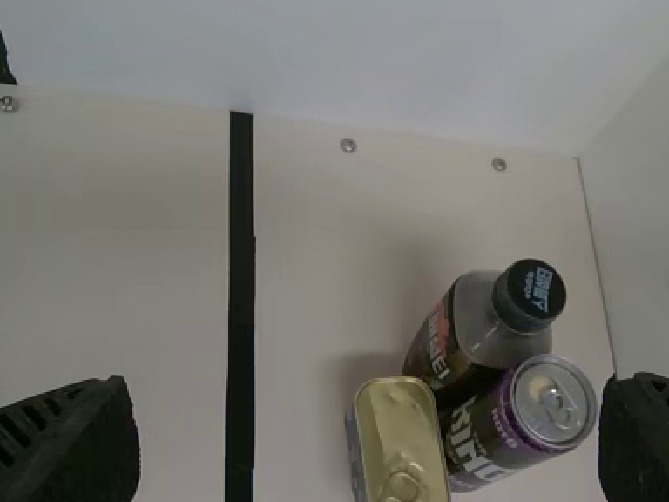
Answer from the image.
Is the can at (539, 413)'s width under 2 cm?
No
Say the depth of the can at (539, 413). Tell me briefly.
From the lens, the can at (539, 413) is about 37.8 cm away.
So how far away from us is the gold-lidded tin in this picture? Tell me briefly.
The gold-lidded tin is at a depth of 44.8 cm.
